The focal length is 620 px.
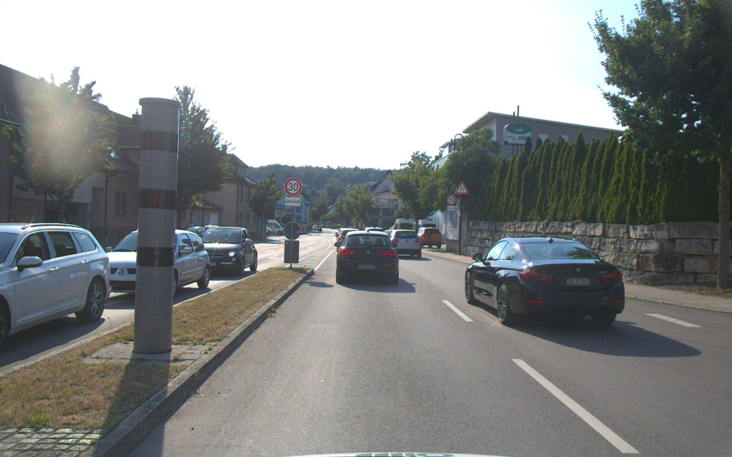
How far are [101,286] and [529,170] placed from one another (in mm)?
22525

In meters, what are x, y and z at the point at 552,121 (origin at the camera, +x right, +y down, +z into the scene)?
(16.42, -9.00, 56.06)

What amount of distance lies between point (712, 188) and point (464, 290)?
7951mm

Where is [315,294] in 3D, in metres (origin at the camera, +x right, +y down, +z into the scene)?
(-1.31, 1.54, 14.13)

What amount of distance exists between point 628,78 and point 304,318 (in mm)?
10152

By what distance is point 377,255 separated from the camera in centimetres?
1640

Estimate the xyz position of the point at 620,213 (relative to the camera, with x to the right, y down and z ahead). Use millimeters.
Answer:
(8244, -371, 20461)

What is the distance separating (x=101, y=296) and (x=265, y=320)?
258cm

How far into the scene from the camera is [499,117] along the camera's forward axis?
5620cm

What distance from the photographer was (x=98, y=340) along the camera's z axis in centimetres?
772

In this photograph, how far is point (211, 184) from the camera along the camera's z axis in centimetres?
4497

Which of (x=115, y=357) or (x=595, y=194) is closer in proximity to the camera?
(x=115, y=357)

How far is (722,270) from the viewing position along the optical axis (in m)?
15.5

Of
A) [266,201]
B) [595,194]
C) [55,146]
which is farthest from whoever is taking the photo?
[266,201]

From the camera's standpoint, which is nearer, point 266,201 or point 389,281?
point 389,281

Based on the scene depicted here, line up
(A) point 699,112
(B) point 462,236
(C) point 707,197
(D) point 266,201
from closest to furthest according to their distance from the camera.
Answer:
(A) point 699,112, (C) point 707,197, (B) point 462,236, (D) point 266,201

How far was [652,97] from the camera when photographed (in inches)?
582

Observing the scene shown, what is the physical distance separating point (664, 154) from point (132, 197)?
126 feet

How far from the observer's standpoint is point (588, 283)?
8.92 metres

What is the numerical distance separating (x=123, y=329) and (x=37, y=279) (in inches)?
50.6

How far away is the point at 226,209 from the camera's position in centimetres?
7087

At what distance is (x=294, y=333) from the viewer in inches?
350

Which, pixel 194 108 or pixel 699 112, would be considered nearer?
pixel 699 112
